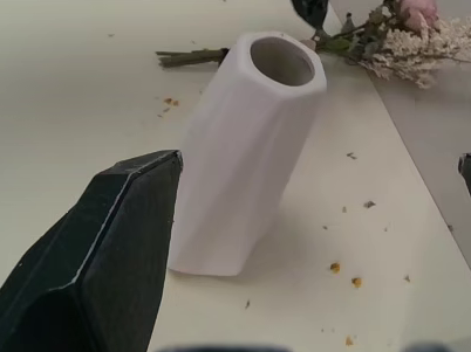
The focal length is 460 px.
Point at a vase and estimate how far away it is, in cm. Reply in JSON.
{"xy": [250, 124], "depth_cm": 20.0}
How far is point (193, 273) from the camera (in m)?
0.263
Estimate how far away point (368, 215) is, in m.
0.357
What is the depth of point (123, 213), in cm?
6.9
